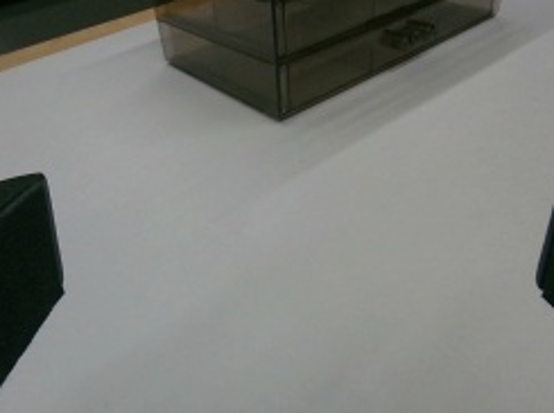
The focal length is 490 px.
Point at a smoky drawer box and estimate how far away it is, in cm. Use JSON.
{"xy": [329, 10], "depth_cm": 27.7}
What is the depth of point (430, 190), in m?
0.233
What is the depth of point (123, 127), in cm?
30.4
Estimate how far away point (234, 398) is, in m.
0.160
